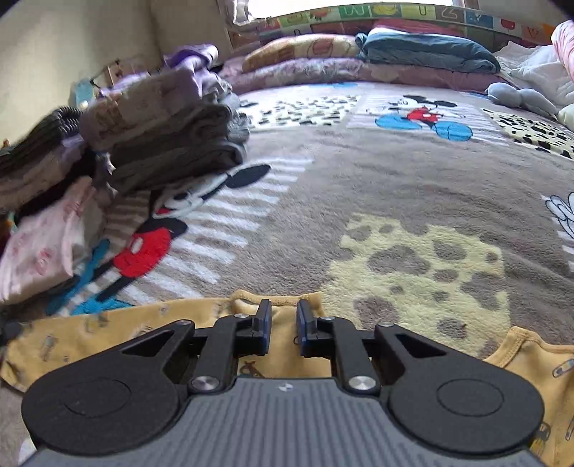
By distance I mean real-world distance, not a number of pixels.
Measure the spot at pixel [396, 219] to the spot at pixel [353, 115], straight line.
Approx. 35.1 centimetres.

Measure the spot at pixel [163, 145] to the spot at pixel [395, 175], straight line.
Approx. 33.8 centimetres.

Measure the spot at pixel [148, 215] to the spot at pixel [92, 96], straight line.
Approx. 160.6 centimetres.

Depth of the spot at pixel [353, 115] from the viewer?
Approx. 48.3 centimetres.

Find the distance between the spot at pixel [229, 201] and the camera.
Approx. 29.6 centimetres.

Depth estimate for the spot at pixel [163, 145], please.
Approx. 37.3 centimetres.

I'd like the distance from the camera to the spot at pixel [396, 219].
Approx. 22.3 centimetres.

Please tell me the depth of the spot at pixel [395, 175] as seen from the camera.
Approx. 27.7 centimetres.

